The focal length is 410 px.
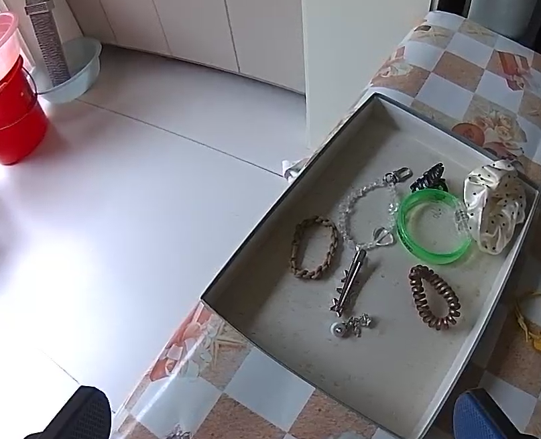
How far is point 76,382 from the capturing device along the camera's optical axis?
2.954 feet

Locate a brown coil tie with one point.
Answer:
[434, 296]

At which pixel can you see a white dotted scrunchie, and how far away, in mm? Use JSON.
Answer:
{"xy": [495, 206], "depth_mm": 350}

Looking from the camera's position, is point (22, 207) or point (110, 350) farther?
point (22, 207)

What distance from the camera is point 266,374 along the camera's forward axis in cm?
32.8

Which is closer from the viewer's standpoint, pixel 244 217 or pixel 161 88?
pixel 244 217

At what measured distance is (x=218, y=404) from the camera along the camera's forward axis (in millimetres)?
318

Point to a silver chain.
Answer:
(359, 242)

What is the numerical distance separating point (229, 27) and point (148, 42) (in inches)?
16.31

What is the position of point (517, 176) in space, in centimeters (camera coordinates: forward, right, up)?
(37.4, 25.5, 5.1)

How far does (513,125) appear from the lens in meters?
0.448

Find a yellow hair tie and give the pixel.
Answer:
(537, 318)

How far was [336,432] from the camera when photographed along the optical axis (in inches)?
11.78

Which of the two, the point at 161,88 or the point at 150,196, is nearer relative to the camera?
the point at 150,196

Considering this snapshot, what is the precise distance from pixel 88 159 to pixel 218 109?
0.452 metres

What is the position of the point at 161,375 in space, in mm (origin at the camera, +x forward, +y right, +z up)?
(341, -98, -137)

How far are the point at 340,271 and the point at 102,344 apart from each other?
80.4 centimetres

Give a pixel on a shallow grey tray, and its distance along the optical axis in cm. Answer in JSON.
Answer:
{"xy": [466, 349], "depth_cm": 30.4}

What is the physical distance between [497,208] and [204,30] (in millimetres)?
1067

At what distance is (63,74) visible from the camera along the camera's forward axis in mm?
1382

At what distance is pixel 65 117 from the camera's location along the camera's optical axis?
1387 mm

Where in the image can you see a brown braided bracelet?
[314,247]

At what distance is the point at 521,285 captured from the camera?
1.135ft
